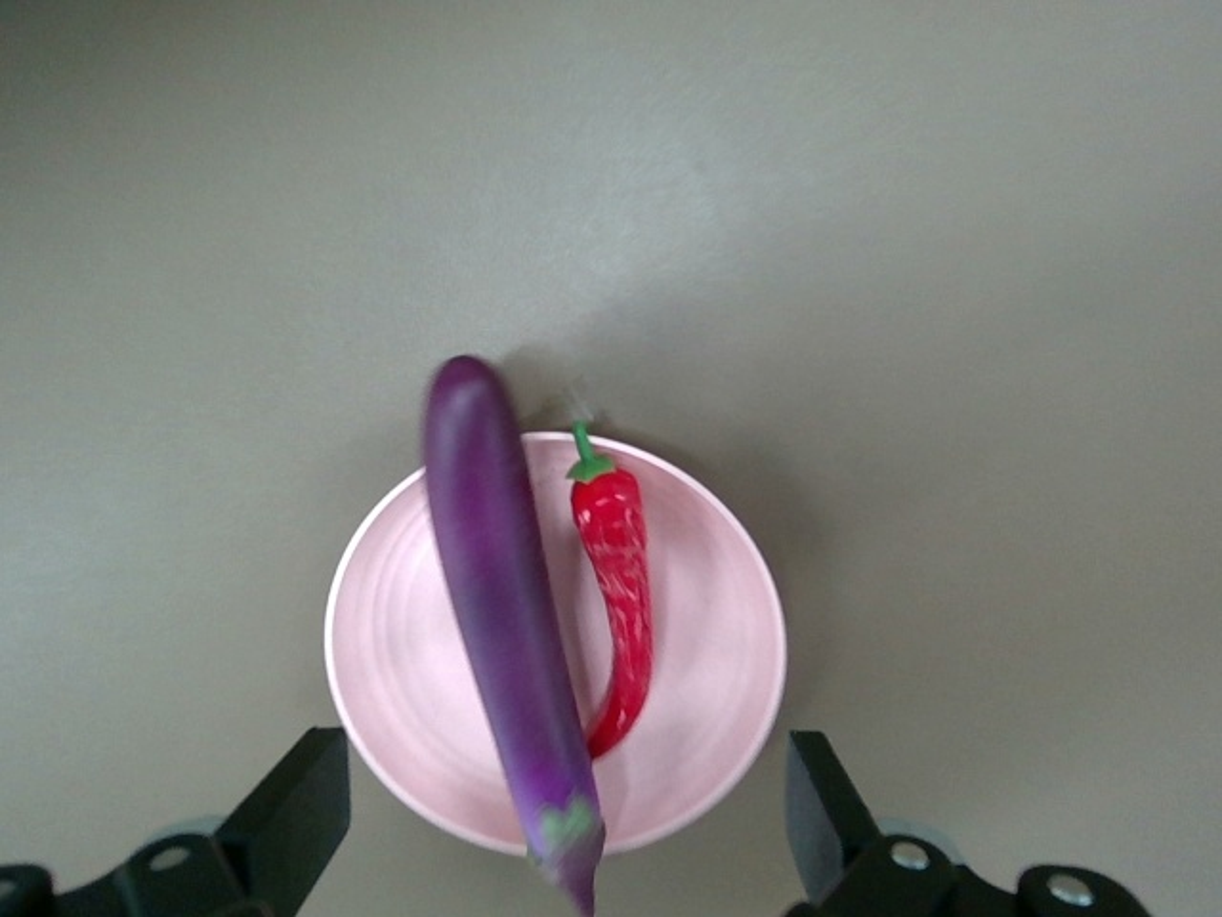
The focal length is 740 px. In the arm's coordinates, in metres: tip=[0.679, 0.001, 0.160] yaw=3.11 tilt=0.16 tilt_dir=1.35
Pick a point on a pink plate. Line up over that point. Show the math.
Pink plate: at (405, 696)
Going straight down, the gripper lands at: (599, 548)
Offset right in the image ≈ -0.089 m
Offset up in the image ≈ -0.076 m
Image right, in the arm's axes = (cos(yaw), sin(yaw)) = (cos(3.11), sin(3.11)) = (-1.000, 0.032)
Image up, in the arm's axes = (-sin(yaw), cos(yaw)) = (-0.032, -1.000)
Move = offset right * image right + offset up * image up = -0.089 * (-1.000, 0.032) + (-0.076) * (-0.032, -1.000) = (0.091, 0.073) m
Goal = tip + move = (0.679, 0.001) + (0.091, 0.073) = (0.770, 0.074) m
Length of the move = sqrt(0.091^2 + 0.073^2) = 0.117 m
Lined up already (within 0.02 m)? 0.117 >= 0.02, so no
